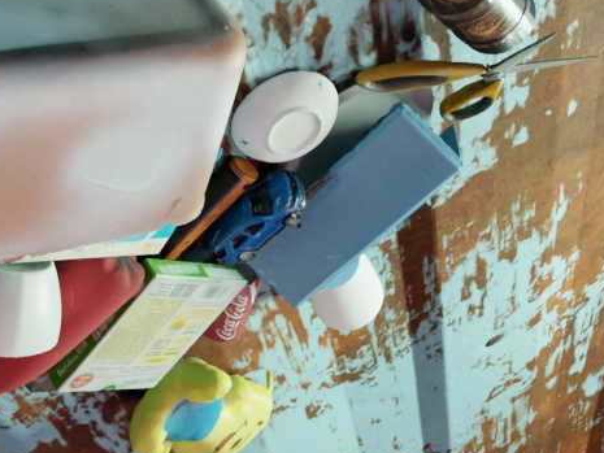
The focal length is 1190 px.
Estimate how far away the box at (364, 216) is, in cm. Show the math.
Endpoints: (266, 285), (434, 132)
Physical size ≈ 22.7 cm
Size in pixels = sqrt((434 - 266)^2 + (285 - 132)^2) = 227 px
Distance = focal length * physical size / size in pixels = 1190 * 22.7 / 227 = 119.0 cm
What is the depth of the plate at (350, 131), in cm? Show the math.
Endpoints: (286, 170), (429, 88)
Physical size ≈ 16.3 cm
Size in pixels = sqrt((429 - 286)^2 + (170 - 88)^2) = 165 px
Distance = focal length * physical size / size in pixels = 1190 * 16.3 / 165 = 117.6 cm
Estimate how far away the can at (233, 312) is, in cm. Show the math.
Endpoints: (254, 270), (218, 342)
Physical size ≈ 8.3 cm
Size in pixels = sqrt((254 - 218)^2 + (342 - 270)^2) = 80 px
Distance = focal length * physical size / size in pixels = 1190 * 8.3 / 80 = 123.5 cm
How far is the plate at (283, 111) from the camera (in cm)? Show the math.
Endpoints: (231, 118), (336, 118)
Physical size ≈ 9.5 cm
Size in pixels = 336 - 231 = 105 px
Distance = focal length * physical size / size in pixels = 1190 * 9.5 / 105 = 107.7 cm
